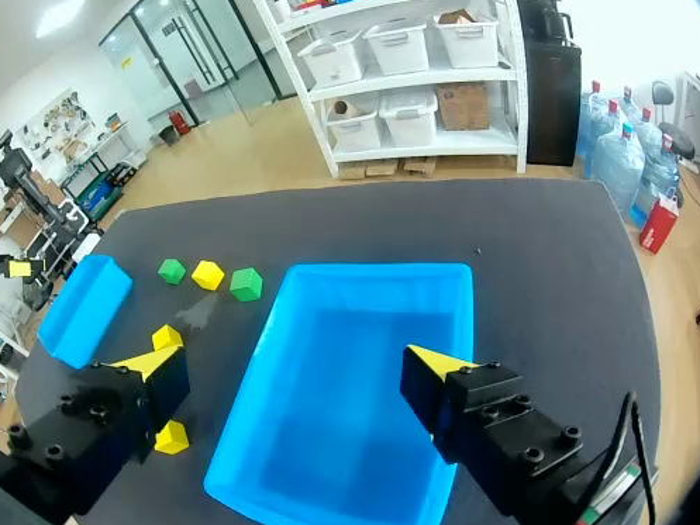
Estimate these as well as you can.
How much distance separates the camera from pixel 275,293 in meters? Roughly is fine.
The camera is 0.37 m from pixel 275,293.

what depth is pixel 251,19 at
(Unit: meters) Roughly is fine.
It's roughly 2.35 m from the lens.

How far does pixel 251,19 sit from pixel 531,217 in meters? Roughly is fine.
Looks like 3.56 m.

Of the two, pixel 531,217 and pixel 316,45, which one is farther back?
pixel 316,45

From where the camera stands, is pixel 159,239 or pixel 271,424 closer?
Pretty sure it's pixel 271,424.

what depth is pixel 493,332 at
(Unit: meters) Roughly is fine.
Around 0.26 m.

